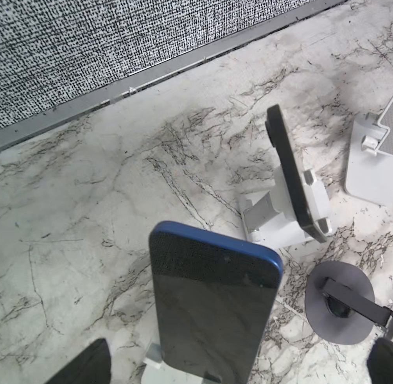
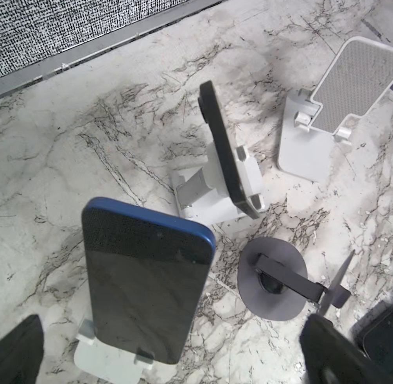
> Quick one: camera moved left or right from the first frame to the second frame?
right
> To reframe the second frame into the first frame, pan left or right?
left
